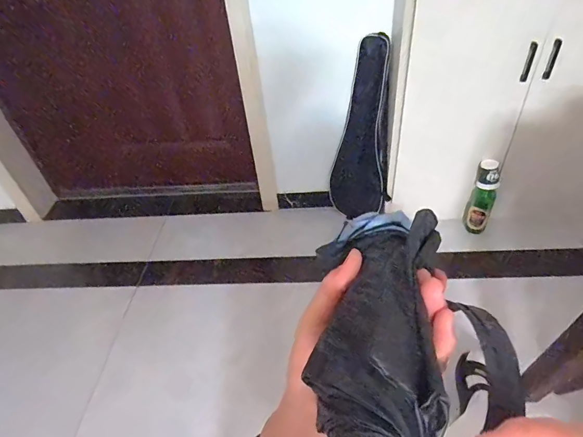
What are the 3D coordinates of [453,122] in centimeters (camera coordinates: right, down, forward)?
(50.2, -29.7, 118.8)

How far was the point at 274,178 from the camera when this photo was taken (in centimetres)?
153.9

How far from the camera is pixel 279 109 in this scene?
138.7cm

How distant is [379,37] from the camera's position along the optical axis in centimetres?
111.2

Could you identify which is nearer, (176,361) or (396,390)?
(396,390)

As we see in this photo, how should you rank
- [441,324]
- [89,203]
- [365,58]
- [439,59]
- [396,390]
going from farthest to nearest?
[89,203], [365,58], [439,59], [441,324], [396,390]

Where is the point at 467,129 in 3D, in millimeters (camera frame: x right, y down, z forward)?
(550, -278, 1201)

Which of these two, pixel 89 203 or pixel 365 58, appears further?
pixel 89 203

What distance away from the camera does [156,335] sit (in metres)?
1.240

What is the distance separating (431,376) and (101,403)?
1.232 meters

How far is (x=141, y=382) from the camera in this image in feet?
3.913

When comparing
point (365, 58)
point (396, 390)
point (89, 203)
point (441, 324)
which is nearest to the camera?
point (396, 390)

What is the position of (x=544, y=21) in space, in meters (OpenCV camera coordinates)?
(0.631, -0.494, 0.959)

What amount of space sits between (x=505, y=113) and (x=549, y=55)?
0.596 feet

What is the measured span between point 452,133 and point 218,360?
1043 millimetres

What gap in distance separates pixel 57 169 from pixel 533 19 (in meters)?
1.697

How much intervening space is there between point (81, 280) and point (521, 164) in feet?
5.532

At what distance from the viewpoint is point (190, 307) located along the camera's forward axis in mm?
1267

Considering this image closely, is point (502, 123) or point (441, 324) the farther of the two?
point (502, 123)

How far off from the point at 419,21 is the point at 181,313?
1.106m

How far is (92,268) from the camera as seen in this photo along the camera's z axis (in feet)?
5.020

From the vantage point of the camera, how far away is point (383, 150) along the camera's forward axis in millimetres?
1301

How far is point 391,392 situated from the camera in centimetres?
18.7
